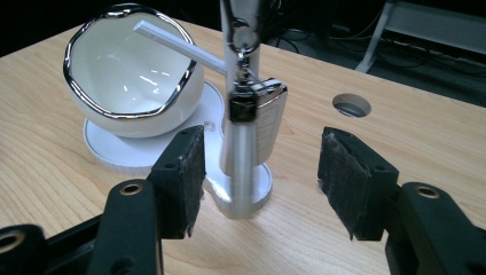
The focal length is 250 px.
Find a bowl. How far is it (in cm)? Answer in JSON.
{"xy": [135, 83], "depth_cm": 29.8}
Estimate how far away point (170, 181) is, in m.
0.074
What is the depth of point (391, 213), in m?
0.073
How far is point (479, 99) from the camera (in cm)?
135.7
